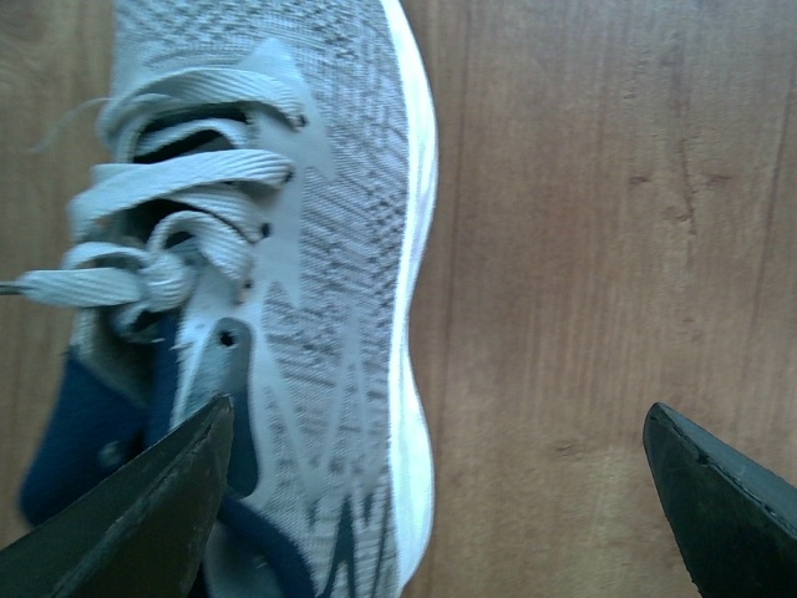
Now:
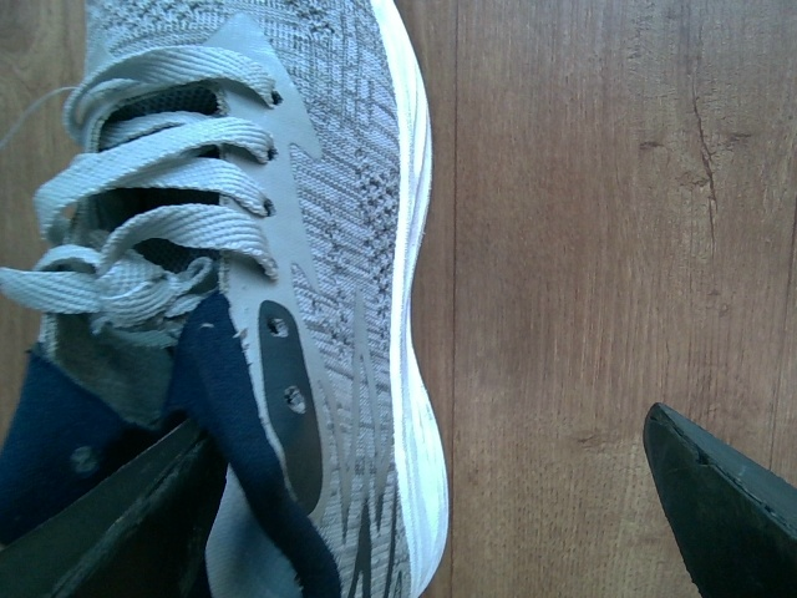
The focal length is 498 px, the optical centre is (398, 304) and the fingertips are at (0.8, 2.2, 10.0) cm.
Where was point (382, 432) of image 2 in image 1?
[373, 436]
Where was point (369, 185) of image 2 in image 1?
[379, 205]
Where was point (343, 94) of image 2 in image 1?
[362, 118]
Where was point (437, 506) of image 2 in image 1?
[423, 506]
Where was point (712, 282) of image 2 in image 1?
[688, 309]
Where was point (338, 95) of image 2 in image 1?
[358, 119]
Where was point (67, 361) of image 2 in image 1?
[100, 364]
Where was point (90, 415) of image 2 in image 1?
[118, 414]
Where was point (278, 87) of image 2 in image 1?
[305, 111]
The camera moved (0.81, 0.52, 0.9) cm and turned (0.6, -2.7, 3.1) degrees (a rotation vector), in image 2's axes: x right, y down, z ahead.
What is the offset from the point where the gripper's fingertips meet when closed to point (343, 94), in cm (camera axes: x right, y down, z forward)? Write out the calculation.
In image 1: (362, 118)
Lens distortion: small
Without the rotation = (362, 118) rotated by (-0.6, 2.7, -3.1) degrees = (376, 126)
Shift in x = 376 - 343 = 33 px
Pixels from centre = 376 - 398 = -22 px
Depth = (focal length × move right - pixels from centre × move ahead) / shift = (498 × 0.81 - (-22) × 0.9) / 33 = (403.38 - (-19.8)) / 33 = 423.18 / 33 = 12.8 cm
Right of the camera = (x - centre x) × depth / focal length = (343 - 398) × 12.8 / 498 = -1.4 cm
Down from the camera = (y - centre y) × depth / focal length = (94 - 304) × 12.8 / 498 = -5.4 cm
From the fingertips = (right, down, depth) - fingertips = (-1.4, -5.4, 12.8) - (0.8, 2.2, 10.0) = (-2.2, -7.6, 2.8) cm
Between the fingers? no
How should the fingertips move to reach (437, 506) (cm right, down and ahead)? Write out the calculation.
In image 1: (423, 506)
Lens distortion: small
Without the rotation = (423, 506) rotated by (-0.6, 2.7, -3.1) degrees = (458, 511)
Shift in x = 458 - 437 = 21 px
Pixels from centre = 458 - 398 = 60 px
Depth = (focal length × move right - pixels from centre × move ahead) / shift = (498 × 0.81 - 60 × 0.9) / 21 = (403.38 - 54) / 21 = 349.38 / 21 = 16.6 cm
Right of the camera = (x - centre x) × depth / focal length = (437 - 398) × 16.6 / 498 = 1.3 cm
Down from the camera = (y - centre y) × depth / focal length = (506 - 304) × 16.6 / 498 = 6.7 cm
From the fingertips = (right, down, depth) - fingertips = (1.3, 6.7, 16.6) - (0.8, 2.2, 10.0) = (0.5, 4.5, 6.6) cm
Between the fingers? no
